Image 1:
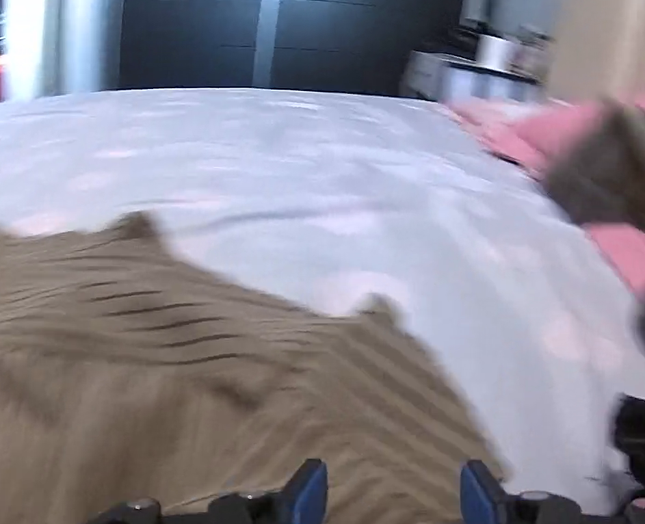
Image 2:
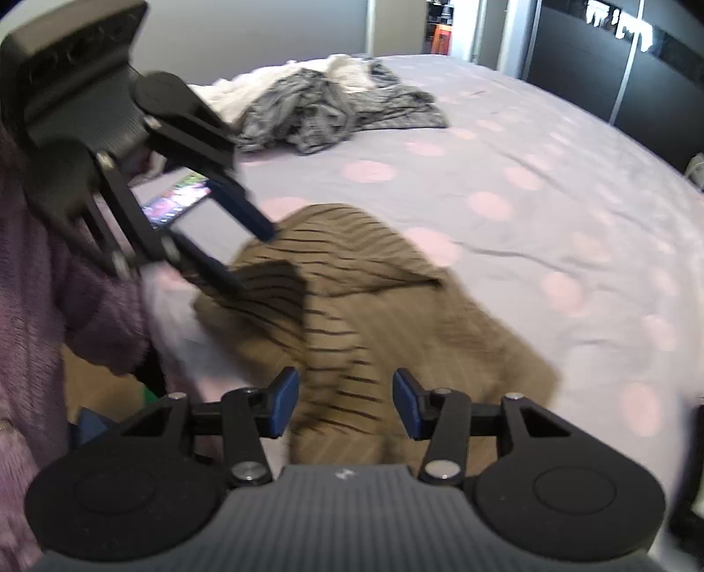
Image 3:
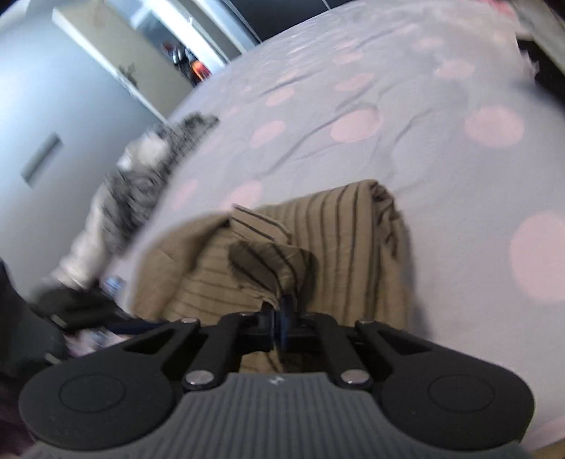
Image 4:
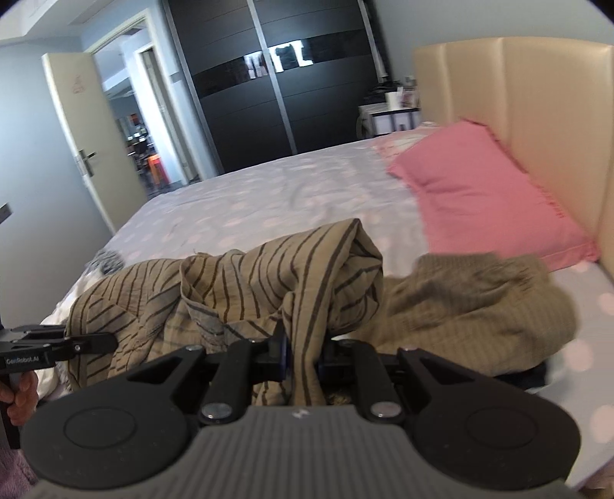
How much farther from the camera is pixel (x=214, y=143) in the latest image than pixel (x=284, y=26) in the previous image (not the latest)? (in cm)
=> 66.0
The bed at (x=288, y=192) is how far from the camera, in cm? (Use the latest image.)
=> 123.9
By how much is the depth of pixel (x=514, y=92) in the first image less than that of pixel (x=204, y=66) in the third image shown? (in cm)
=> 175.4
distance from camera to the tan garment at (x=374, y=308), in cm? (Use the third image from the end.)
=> 25.7
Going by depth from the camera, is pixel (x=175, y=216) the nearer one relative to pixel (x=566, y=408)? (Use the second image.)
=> No.
